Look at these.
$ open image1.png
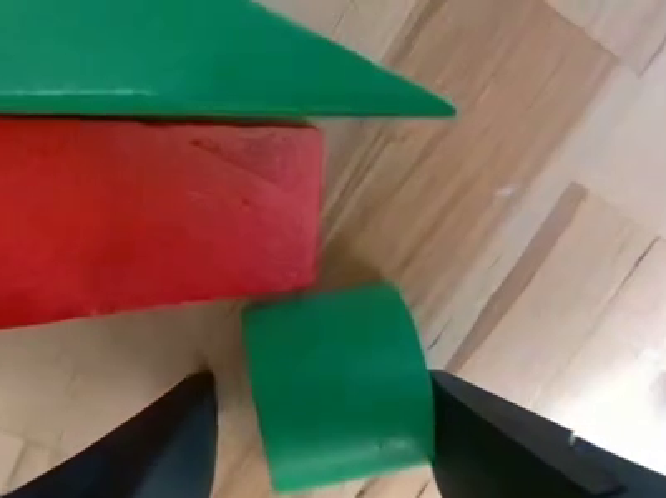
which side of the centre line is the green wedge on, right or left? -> left
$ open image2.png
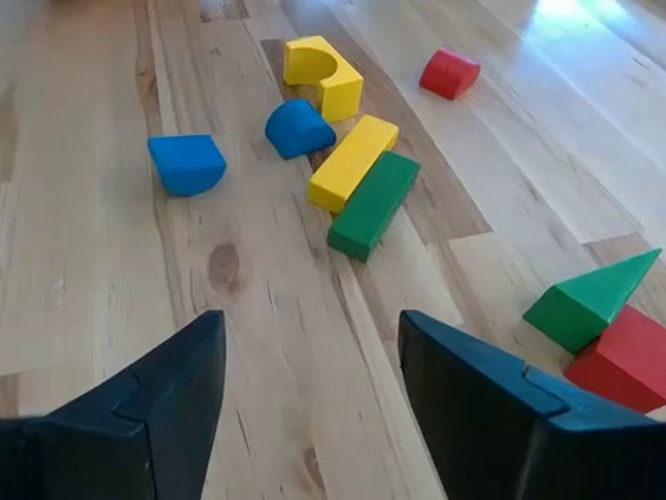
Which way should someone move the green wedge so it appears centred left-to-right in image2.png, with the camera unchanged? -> left
